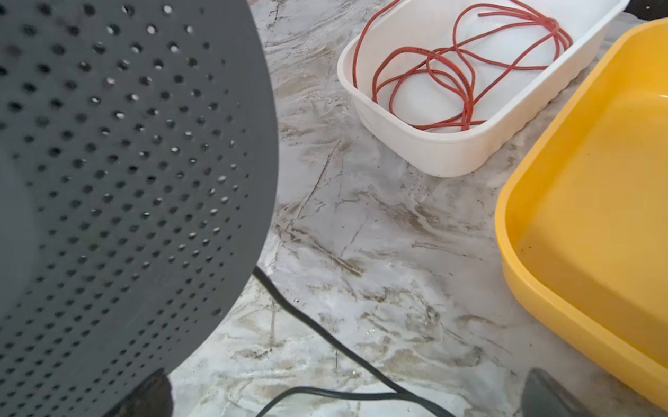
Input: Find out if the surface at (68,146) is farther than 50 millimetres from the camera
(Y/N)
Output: Y
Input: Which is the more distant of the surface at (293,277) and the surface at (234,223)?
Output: the surface at (293,277)
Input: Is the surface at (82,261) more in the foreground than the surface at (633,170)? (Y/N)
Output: Y
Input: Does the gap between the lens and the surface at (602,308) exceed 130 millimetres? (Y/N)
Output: Y
